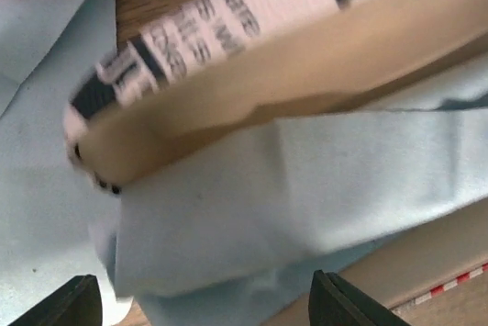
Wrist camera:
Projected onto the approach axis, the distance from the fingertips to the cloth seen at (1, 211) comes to 2.9 centimeters.
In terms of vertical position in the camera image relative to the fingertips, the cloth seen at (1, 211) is further up.
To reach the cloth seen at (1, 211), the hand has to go left.
